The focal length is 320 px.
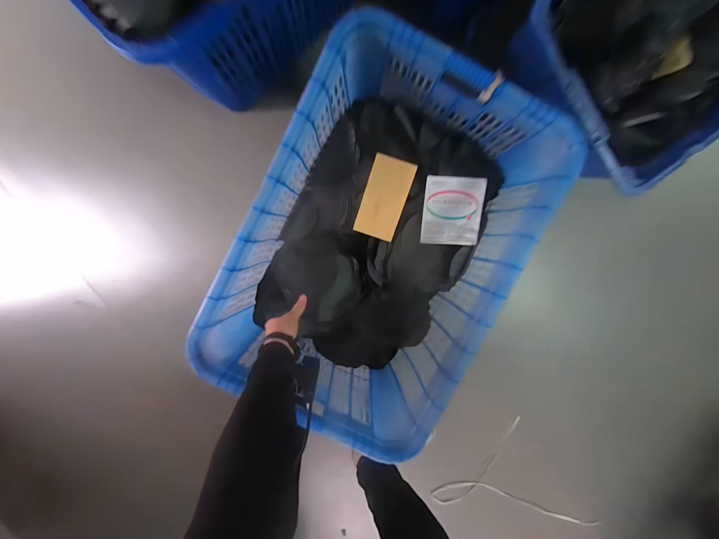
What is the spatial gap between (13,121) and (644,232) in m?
2.683

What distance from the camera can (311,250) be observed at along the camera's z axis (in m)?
0.834

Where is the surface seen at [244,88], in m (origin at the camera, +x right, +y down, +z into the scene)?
(-0.299, -0.472, 0.830)

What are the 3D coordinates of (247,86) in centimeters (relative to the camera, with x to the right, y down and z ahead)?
(-29.2, -47.6, 82.9)

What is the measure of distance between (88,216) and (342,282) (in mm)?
1507

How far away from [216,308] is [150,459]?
150.2cm

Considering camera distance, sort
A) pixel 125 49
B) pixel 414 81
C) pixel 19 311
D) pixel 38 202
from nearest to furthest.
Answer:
pixel 125 49 → pixel 414 81 → pixel 19 311 → pixel 38 202

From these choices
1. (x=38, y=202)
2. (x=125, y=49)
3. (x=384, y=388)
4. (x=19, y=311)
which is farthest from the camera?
(x=38, y=202)

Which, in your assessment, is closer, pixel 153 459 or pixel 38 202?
pixel 38 202

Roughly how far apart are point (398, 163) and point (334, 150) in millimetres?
158

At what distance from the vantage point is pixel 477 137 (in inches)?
30.43

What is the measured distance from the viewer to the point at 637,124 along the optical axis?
2.114ft

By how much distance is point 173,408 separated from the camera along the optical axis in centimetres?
164.6

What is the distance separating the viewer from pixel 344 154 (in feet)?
2.508

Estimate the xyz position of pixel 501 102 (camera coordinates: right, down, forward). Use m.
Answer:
(0.263, -0.310, 0.592)

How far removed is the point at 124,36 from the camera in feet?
1.653

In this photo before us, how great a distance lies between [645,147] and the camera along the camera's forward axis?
0.664 metres

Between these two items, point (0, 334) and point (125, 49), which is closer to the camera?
point (125, 49)

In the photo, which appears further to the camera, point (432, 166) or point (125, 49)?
point (432, 166)

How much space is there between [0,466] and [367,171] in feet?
5.569

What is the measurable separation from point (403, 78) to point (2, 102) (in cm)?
159.3

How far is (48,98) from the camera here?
1.333m

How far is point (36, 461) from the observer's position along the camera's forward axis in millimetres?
1264
